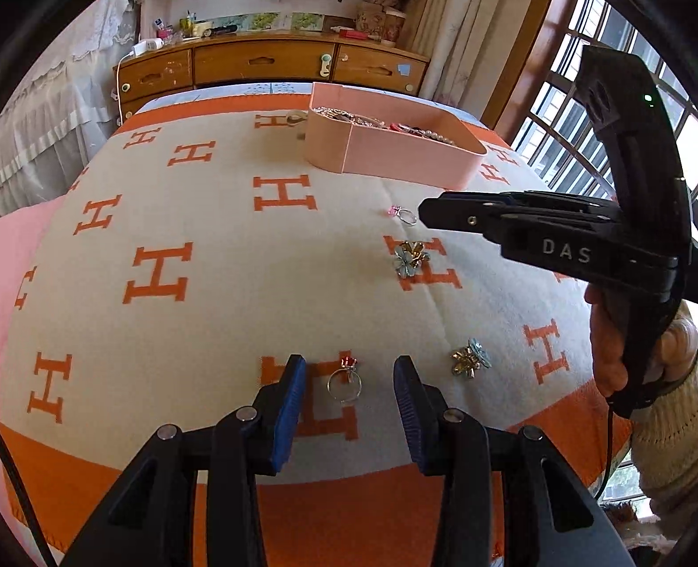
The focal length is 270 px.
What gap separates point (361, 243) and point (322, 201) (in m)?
0.047

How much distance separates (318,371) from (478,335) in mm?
100

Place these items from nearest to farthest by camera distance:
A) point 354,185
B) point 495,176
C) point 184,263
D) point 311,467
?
point 311,467
point 184,263
point 354,185
point 495,176

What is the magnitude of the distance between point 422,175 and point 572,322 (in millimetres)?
192

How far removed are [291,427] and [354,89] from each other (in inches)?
12.91

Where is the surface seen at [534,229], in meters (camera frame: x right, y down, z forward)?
(0.071, -0.022, 0.085)

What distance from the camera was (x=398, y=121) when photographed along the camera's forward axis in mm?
294

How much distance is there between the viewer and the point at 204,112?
274 millimetres

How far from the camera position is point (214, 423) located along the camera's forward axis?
10.2cm

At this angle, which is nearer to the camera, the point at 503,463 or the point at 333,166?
the point at 503,463

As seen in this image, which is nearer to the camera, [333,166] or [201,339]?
[201,339]

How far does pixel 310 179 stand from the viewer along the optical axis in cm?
21.0

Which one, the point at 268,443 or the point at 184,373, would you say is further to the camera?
the point at 184,373

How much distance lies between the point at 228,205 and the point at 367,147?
118 millimetres

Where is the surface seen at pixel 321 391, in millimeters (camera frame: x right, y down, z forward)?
(-13, 51, 121)

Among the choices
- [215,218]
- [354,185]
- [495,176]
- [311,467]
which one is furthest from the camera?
[495,176]

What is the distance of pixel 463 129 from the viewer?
0.851 ft

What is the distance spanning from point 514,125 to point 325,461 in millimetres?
1035

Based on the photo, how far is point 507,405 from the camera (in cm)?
13.0

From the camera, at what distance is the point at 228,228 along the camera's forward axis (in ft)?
0.546

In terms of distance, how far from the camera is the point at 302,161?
0.735ft

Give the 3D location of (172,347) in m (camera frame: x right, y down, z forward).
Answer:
(-0.091, 0.032, 0.117)

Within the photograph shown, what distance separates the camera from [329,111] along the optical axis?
242 mm
